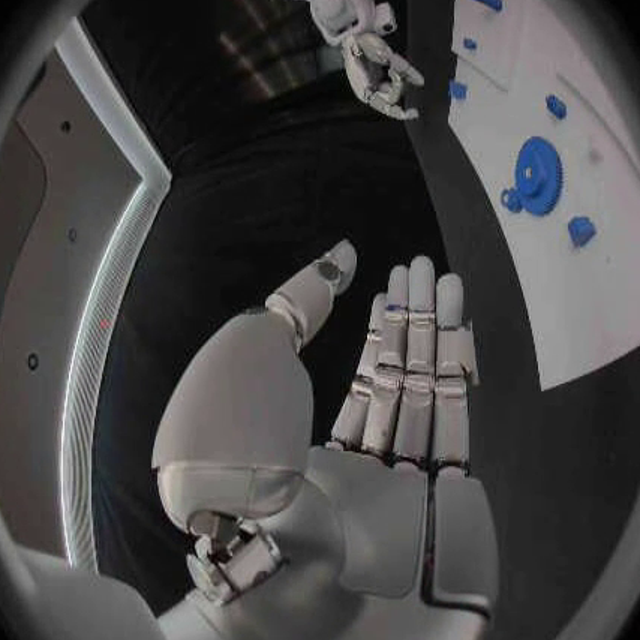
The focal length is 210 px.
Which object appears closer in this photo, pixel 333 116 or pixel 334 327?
pixel 334 327

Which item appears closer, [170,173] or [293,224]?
[293,224]

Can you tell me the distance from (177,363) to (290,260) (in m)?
0.572

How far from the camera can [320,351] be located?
0.602m

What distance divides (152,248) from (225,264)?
30.94 inches

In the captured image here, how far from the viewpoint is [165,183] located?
49.26 inches

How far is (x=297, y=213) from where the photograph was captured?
32.59 inches

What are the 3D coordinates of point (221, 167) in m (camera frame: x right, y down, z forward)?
(-0.665, -0.835, 1.150)

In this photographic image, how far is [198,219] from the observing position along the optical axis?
1.007 meters

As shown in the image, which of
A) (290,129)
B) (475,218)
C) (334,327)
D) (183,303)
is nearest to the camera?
(475,218)

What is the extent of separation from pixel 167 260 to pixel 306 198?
839 millimetres

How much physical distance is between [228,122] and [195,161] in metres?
0.388

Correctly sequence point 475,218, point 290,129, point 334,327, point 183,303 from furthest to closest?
point 290,129, point 183,303, point 334,327, point 475,218

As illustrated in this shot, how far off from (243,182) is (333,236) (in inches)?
26.00

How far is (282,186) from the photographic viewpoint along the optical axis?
2.998ft

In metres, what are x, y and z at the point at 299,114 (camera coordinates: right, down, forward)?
(-0.129, -1.030, 1.037)

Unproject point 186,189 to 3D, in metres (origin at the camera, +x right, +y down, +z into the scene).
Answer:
(-0.967, -0.771, 1.194)

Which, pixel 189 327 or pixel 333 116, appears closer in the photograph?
pixel 189 327

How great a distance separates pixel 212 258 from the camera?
0.860m

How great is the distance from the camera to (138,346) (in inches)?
31.38

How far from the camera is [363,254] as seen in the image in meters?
0.693

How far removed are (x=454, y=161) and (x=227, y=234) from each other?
923mm

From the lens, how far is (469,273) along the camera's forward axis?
293 mm
